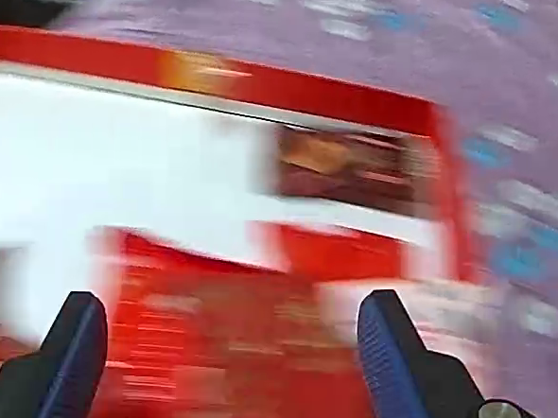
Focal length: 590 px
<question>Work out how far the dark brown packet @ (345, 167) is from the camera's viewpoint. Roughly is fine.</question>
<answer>~26 cm</answer>
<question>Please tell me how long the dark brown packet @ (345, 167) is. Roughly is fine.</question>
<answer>~7 cm</answer>
